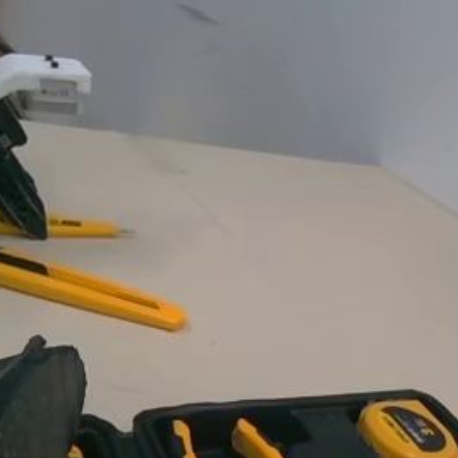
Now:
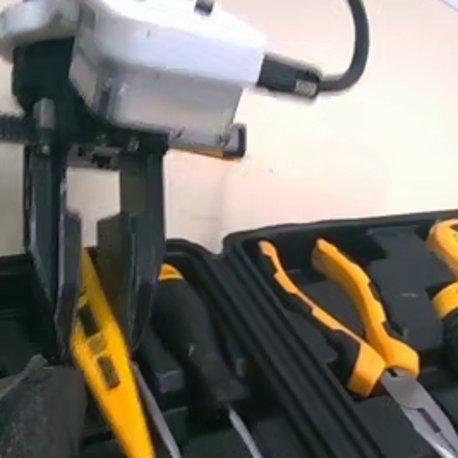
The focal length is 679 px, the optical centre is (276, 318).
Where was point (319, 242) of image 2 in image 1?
[240, 422]
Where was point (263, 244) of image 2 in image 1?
[177, 423]
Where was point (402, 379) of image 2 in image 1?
out of view
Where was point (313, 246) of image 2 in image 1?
[232, 426]
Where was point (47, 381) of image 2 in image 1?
on the gripper
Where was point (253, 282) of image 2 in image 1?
out of view
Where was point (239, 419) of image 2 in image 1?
out of view
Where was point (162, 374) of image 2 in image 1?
out of view
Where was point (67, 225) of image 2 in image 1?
out of view
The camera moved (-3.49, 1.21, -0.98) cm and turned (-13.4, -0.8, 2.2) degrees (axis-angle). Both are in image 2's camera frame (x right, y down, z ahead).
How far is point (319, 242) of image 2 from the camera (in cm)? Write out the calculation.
Same point in image 1: (240, 422)
Lens distortion: small
Corrected for the turn = (240, 422) rotated by (13.4, 0.8, -2.2) degrees = (251, 263)
Shift in x = 251 − 319 = -68 px
Pixels from centre = 251 − 276 = -25 px
Depth = (focal length × move right − pixels from centre × move ahead) ÷ shift = (679 × (-3.49) − (-25) × (-0.98)) ÷ (-68) = (-2369.71 − 24.5) ÷ (-68) = -2394.21 ÷ (-68) = 35.2 cm
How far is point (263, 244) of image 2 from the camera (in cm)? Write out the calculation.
Same point in image 1: (177, 423)
Lens distortion: small
Corrected for the turn = (177, 423) rotated by (13.4, 0.8, -2.2) degrees = (189, 267)
Shift in x = 189 − 263 = -74 px
Pixels from centre = 189 − 276 = -87 px
Depth = (focal length × move right − pixels from centre × move ahead) ÷ shift = (679 × (-3.49) − (-87) × (-0.98)) ÷ (-74) = (-2369.71 − 85.26) ÷ (-74) = -2454.97 ÷ (-74) = 33.2 cm
